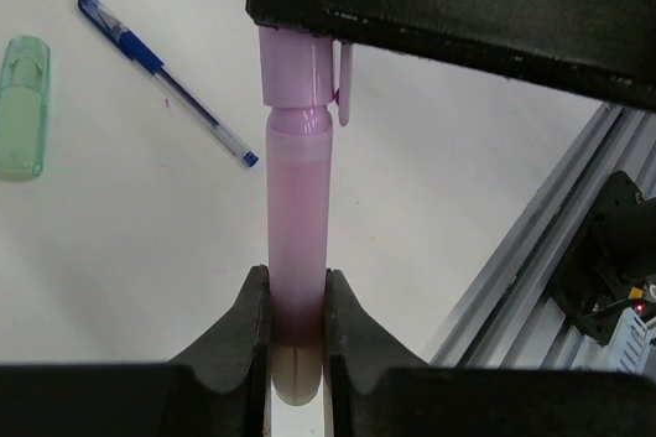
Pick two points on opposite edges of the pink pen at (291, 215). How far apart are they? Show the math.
Actual size ~ 1.3 cm
Opposite edges: (268, 216), (327, 214)
Size in pixels = sqrt((327 - 268)**2 + (216 - 214)**2) = 59 px
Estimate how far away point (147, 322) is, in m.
0.251
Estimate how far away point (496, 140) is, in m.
0.438
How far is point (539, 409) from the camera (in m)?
0.032
